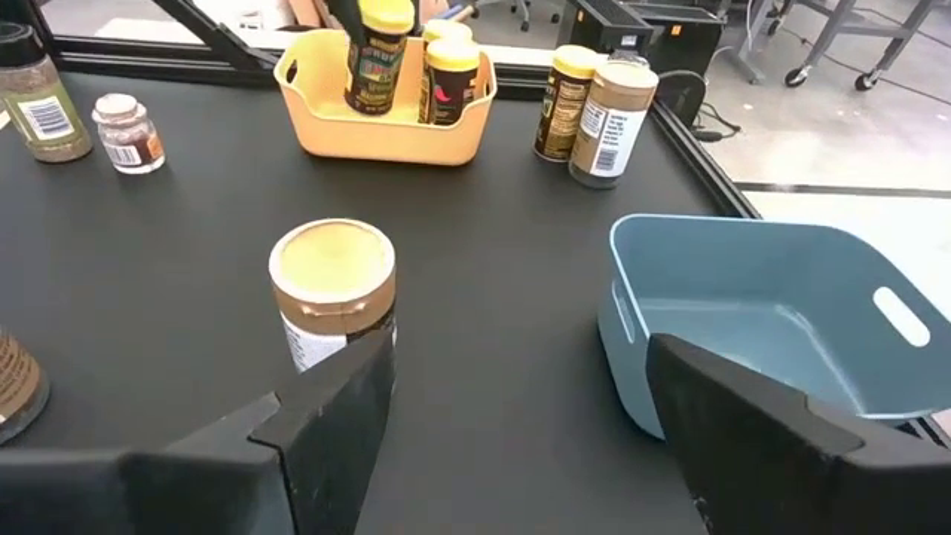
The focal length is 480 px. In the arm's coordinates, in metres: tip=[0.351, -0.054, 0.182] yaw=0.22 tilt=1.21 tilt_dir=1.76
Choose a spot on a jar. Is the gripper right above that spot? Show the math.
Jar: pixel (15, 390)
Going straight down, the gripper lands: below the image
Gap right in the image ≈ -0.241 m
Gap up in the image ≈ 0.075 m
Image right, in the arm's axes = (cos(yaw), sin(yaw)) = (cos(0.22), sin(0.22)) = (0.976, 0.218)
Image up, in the arm's axes = (-sin(yaw), cos(yaw)) = (-0.218, 0.976)
Move = gap right × image right + gap up × image up = -0.241 × (0.976, 0.218) + 0.075 × (-0.218, 0.976) = (-0.252, 0.021) m
New position = tip + move = (0.351, -0.054) + (-0.252, 0.021) = (0.099, -0.033) m
Length of the move = √((-0.252)² + 0.021²) = 0.253 m
Lined up (within 0.02 m)? 0.253 ≥ 0.02, so no
